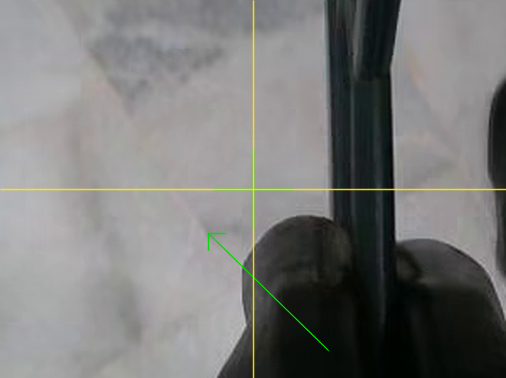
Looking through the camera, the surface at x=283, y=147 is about 63.8 cm away.
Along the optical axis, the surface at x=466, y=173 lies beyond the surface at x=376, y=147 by 52.0 cm.
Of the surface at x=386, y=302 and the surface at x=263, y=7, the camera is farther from the surface at x=263, y=7.
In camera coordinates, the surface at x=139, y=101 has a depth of 66.5 cm.
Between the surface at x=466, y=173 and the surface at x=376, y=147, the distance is 55.0 cm.
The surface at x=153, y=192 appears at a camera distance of 67.2 cm.
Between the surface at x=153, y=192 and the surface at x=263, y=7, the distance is 20.4 cm.
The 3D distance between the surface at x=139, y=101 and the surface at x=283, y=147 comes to 14.5 cm.
